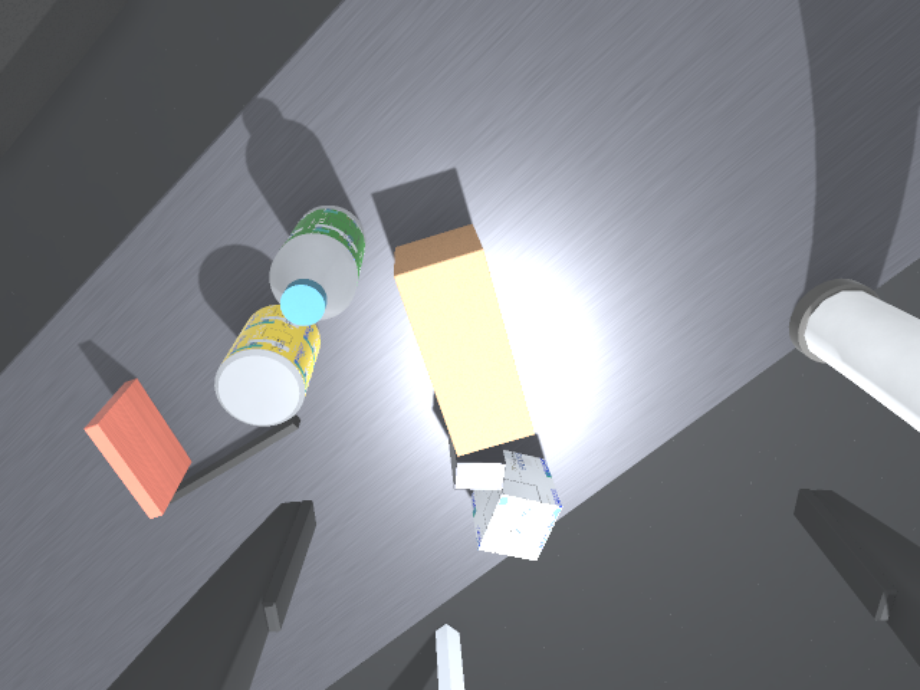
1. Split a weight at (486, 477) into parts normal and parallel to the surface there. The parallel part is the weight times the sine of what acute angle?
approximately 0°
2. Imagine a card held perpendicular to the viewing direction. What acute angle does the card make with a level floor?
approximately 25°
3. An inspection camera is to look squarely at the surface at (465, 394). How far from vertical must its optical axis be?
approximately 0°
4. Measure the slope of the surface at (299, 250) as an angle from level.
approximately 60°
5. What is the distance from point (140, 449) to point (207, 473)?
approximately 8.5 centimeters
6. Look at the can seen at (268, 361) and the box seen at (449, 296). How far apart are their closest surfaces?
approximately 9.9 centimeters
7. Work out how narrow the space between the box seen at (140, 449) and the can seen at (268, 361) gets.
approximately 11.7 centimeters
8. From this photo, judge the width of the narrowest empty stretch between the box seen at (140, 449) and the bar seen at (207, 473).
approximately 1.5 centimeters
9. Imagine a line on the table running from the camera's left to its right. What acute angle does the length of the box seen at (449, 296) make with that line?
approximately 74°
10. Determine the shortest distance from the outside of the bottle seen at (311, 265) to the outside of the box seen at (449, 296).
approximately 2.8 centimeters
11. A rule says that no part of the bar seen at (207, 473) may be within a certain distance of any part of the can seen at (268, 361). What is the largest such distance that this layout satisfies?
approximately 5.3 centimeters
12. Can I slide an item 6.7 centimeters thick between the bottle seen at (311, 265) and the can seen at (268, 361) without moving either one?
no
